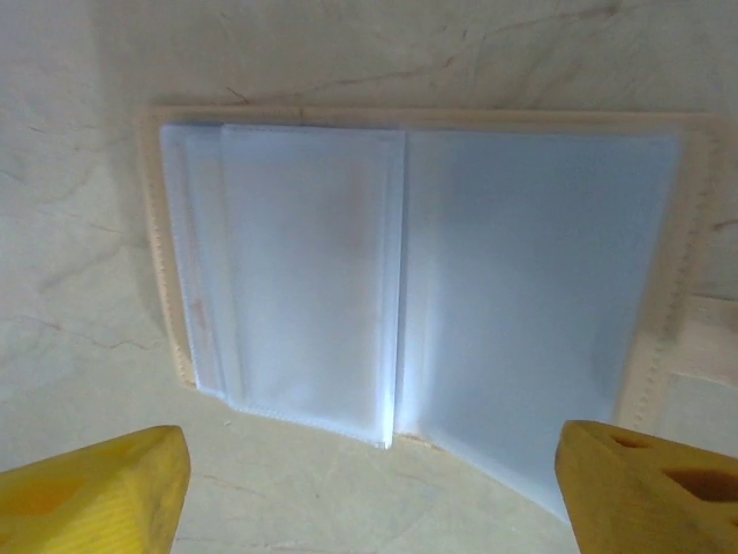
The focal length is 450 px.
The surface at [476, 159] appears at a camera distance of 12 cm.
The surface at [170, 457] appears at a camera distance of 9 cm.
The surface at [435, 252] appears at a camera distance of 13 cm.
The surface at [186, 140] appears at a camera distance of 14 cm.
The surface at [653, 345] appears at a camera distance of 12 cm.
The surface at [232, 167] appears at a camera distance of 13 cm.
